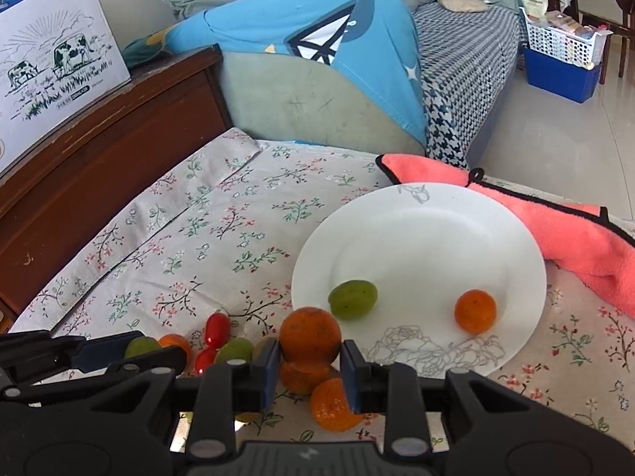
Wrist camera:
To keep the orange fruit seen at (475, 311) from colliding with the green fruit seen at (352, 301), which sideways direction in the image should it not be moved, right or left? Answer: left
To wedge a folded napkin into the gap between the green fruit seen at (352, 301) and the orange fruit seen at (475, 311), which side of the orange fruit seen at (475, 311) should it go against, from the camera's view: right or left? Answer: left
